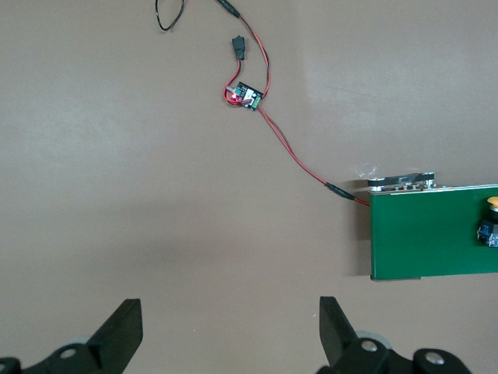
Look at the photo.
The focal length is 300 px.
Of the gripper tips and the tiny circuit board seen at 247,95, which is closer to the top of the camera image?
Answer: the tiny circuit board seen at 247,95
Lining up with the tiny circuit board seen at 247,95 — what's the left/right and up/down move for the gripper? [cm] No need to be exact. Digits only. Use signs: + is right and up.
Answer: 0, 20
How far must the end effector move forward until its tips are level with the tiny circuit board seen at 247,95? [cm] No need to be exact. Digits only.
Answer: 40
